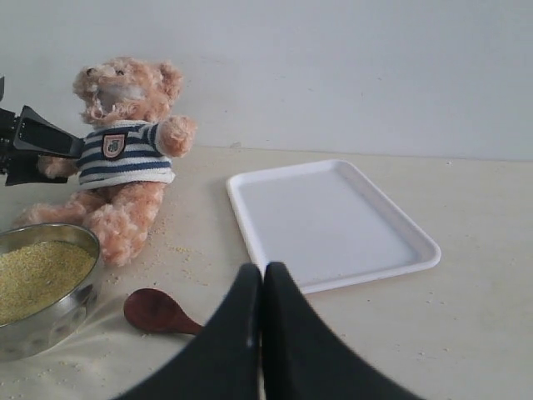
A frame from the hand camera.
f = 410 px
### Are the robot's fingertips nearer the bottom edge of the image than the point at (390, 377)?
No.

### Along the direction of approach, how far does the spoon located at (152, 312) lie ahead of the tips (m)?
0.210 m.

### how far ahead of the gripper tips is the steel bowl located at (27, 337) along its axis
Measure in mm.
151 mm.

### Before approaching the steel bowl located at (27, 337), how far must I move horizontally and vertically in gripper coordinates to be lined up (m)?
Left 0.176 m, down 0.145 m.

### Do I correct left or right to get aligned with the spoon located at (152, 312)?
Left.

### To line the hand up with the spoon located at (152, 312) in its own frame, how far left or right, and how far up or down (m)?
Left 0.099 m, down 0.169 m.

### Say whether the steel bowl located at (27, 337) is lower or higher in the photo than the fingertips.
Lower.

